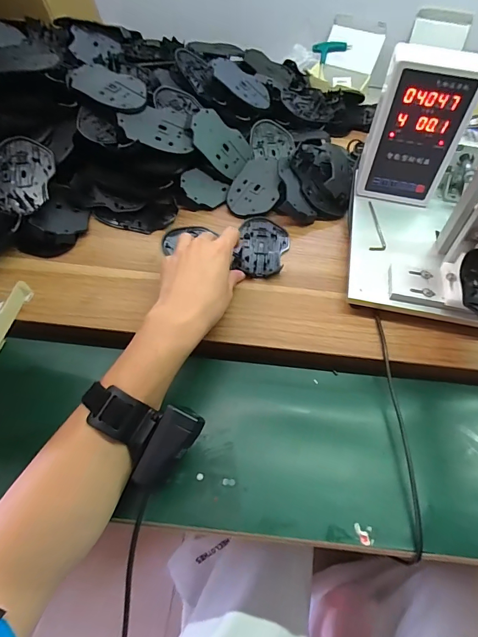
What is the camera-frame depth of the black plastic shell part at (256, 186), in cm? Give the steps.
Opposite edges: (256, 156), (256, 215)
Physical size parallel to the image plane ≈ 9.0 cm
Apparent size = 215 - 156 = 59 px
Focal length ≈ 370 px
Depth = focal length * physical size / apparent size = 370 * 9.0 / 59 = 56.4 cm
